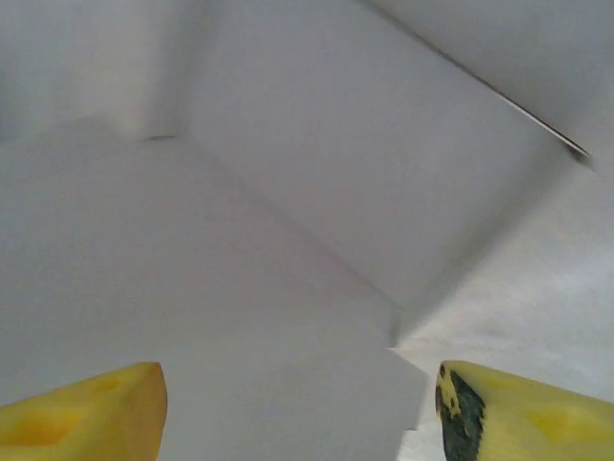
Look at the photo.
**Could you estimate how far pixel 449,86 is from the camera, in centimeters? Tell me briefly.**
Measured from the camera, pixel 449,86 is 20.4 cm away.

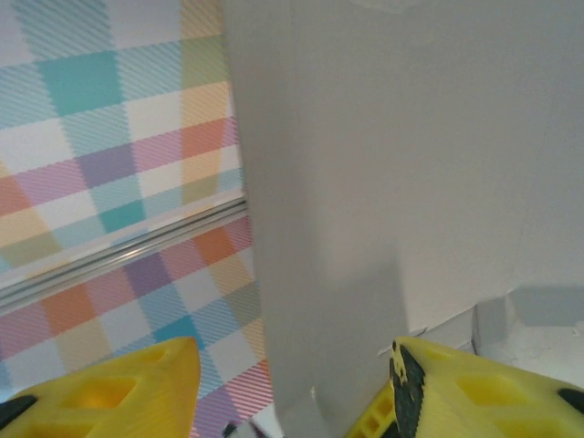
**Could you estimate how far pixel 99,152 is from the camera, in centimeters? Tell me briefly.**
Measured from the camera, pixel 99,152 is 57.6 cm away.

